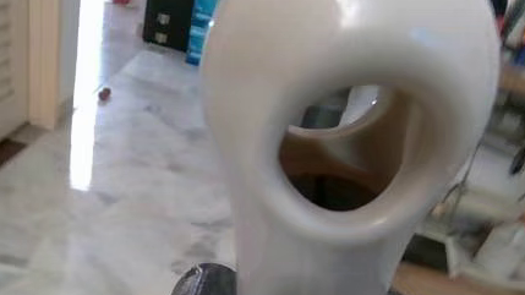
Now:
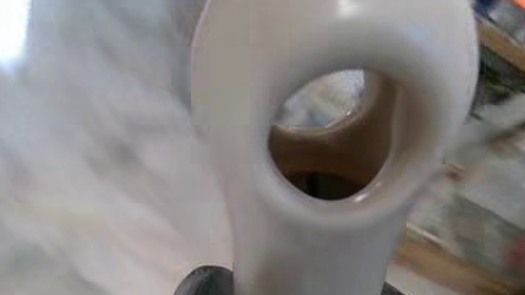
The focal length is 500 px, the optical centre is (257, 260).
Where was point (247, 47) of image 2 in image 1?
moved
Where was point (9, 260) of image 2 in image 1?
out of view
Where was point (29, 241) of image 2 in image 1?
out of view
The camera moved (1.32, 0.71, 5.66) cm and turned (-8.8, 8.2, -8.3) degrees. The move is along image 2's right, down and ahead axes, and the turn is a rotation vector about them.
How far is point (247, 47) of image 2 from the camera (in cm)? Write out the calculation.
Match in image 1: it moved, so can't triangulate
Estimated depth ≈ 6.5 cm
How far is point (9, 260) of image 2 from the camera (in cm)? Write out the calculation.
Match in image 1: out of view, so can't triangulate
Estimated depth ≈ 98.6 cm
